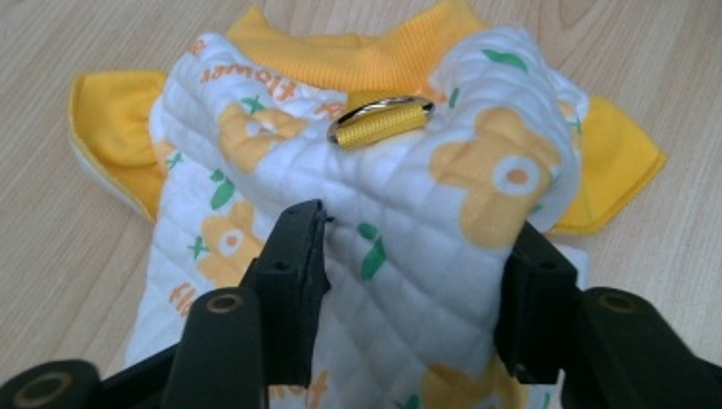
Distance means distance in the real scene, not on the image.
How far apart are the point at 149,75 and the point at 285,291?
0.451 feet

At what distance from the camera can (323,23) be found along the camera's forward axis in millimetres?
185

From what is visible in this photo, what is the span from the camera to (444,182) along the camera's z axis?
2.83 inches

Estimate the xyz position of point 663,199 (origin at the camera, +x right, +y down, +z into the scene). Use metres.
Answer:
(0.124, -0.002, 0.171)

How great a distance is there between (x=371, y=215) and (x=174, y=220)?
85 mm

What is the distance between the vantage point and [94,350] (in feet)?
0.515

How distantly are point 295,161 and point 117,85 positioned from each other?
112 mm

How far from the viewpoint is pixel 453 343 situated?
6.8 centimetres

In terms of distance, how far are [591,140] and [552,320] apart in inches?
4.06

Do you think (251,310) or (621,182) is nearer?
(251,310)

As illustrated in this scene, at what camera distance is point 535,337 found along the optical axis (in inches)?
2.71

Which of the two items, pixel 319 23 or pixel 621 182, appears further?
pixel 319 23

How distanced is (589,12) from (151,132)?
0.634ft

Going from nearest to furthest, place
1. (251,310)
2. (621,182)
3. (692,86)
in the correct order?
(251,310) < (621,182) < (692,86)

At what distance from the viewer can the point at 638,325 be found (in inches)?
2.38

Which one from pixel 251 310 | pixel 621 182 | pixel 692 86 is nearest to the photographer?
pixel 251 310

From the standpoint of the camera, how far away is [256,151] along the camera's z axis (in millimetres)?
103

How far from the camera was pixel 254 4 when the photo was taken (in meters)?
0.186

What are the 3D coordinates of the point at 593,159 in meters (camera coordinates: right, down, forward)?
(0.082, -0.016, 0.147)

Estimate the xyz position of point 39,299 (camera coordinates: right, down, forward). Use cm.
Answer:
(-12.8, 3.8, 16.0)

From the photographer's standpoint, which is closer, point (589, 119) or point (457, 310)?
point (457, 310)

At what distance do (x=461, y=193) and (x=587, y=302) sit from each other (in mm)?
26

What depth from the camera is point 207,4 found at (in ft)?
0.609
